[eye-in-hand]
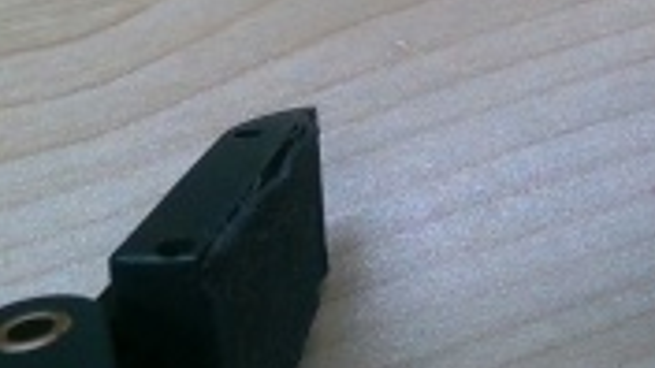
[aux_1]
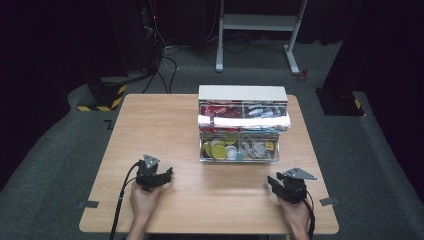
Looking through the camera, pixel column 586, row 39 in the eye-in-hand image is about 119 millimetres away.
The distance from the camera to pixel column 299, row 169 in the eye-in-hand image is 85 millimetres.
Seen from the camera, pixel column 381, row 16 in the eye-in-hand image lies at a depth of 127 millimetres.
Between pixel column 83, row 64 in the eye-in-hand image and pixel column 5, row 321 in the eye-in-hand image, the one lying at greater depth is pixel column 83, row 64 in the eye-in-hand image.
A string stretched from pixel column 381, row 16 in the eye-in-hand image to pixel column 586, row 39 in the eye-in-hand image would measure 32 millimetres.
